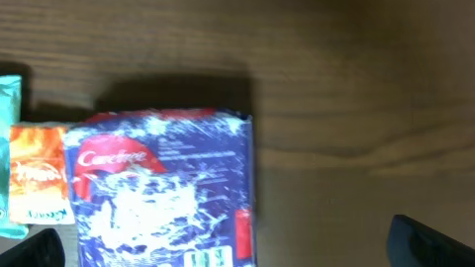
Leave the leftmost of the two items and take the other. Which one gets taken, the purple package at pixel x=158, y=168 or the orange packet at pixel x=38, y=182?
the purple package
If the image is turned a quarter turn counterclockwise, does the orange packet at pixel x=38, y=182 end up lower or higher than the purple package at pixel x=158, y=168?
lower
